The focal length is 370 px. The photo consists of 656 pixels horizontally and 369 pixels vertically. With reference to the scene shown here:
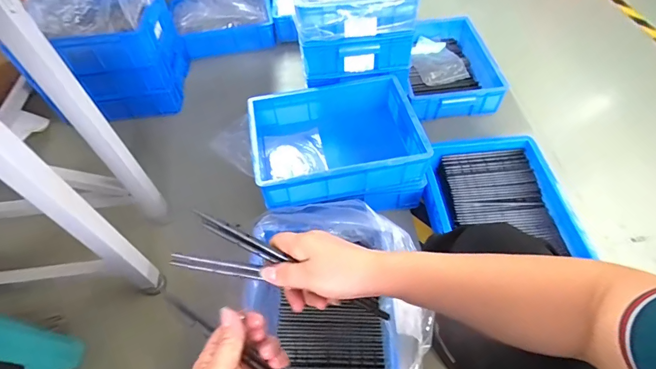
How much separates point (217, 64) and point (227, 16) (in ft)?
0.636

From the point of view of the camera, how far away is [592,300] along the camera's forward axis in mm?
315

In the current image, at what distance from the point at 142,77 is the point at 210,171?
14.08 inches

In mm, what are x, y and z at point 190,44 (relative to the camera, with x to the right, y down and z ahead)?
(-512, -521, 1398)

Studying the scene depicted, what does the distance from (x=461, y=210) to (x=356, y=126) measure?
1.239 ft

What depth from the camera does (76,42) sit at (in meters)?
1.072

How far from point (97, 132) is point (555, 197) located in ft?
3.445

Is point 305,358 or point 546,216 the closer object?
point 305,358

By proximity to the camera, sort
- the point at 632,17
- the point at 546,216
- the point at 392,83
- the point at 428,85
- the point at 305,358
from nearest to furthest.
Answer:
the point at 305,358 < the point at 546,216 < the point at 392,83 < the point at 428,85 < the point at 632,17

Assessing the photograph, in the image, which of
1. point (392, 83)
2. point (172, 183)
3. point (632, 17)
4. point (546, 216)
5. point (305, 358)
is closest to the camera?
point (305, 358)

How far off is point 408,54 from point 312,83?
278mm

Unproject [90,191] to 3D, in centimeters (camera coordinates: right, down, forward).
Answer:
(-55.1, 1.5, 87.0)

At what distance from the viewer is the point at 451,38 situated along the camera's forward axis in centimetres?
153.8

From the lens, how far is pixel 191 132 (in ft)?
3.974

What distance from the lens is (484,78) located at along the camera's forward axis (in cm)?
130.1

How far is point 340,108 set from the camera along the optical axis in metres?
1.071

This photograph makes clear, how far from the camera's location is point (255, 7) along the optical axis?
1.524 meters

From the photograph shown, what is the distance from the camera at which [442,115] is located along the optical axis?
4.099 ft

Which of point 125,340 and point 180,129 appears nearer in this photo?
point 125,340

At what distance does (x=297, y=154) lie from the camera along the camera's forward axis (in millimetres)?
1000

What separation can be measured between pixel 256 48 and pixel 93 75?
0.590m

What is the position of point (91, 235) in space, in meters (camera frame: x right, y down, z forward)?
(-0.429, 0.093, 0.680)

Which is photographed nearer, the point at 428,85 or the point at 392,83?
the point at 392,83
